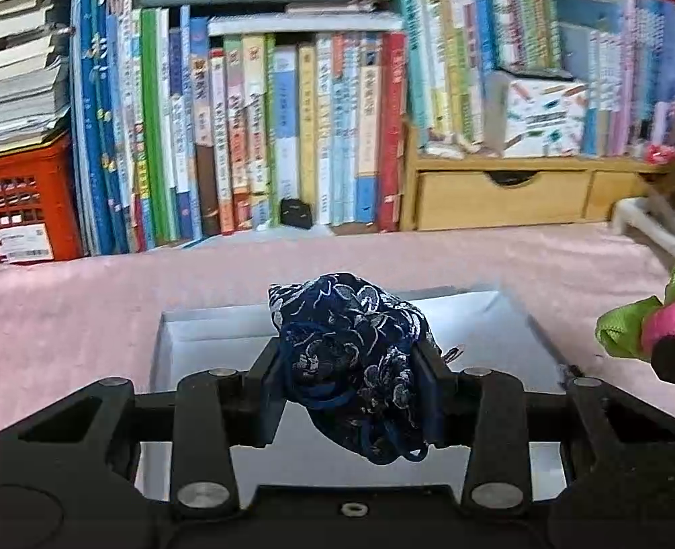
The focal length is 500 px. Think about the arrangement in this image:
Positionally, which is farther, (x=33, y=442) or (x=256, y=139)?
(x=256, y=139)

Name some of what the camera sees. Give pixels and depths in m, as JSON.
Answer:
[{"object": "dark blue floral cloth pouch", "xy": [350, 343], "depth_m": 0.138}, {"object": "red crate", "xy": [15, 202], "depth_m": 0.446}]

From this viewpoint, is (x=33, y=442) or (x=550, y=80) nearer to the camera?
(x=33, y=442)

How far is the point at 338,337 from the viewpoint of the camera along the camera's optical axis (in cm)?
14.0

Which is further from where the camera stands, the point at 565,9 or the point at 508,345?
the point at 565,9

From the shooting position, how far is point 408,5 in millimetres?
479

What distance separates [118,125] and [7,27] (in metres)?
0.165

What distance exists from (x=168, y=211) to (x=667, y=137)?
704mm

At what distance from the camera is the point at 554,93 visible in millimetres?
527

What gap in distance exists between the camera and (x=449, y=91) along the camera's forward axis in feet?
1.853

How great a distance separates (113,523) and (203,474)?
1.7cm

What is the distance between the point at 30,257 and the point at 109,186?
0.401 ft

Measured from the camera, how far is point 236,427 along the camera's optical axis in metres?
0.097

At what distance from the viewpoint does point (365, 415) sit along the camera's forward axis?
0.430 ft

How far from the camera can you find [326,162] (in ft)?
1.846

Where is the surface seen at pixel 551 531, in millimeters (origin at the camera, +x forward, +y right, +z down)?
(52, 26, 32)

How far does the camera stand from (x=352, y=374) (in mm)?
133

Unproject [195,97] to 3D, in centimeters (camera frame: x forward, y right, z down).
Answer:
(47.8, -14.7, -17.9)
